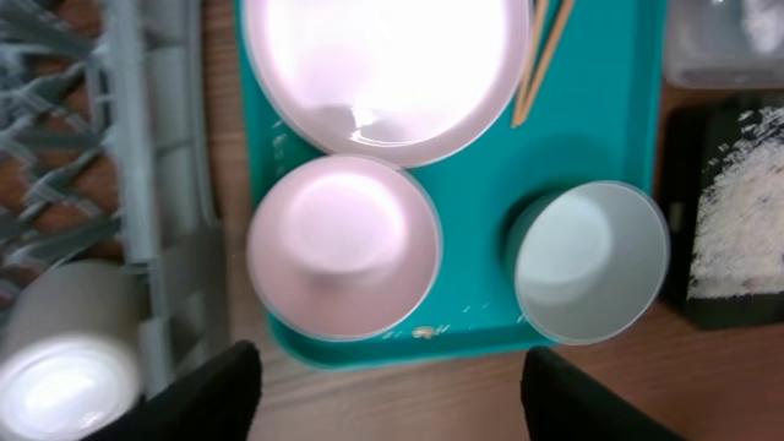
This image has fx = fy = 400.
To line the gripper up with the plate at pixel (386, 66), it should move 0.2 inches to the left and 1.9 inches up.
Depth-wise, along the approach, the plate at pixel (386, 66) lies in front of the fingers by 8.9 inches.
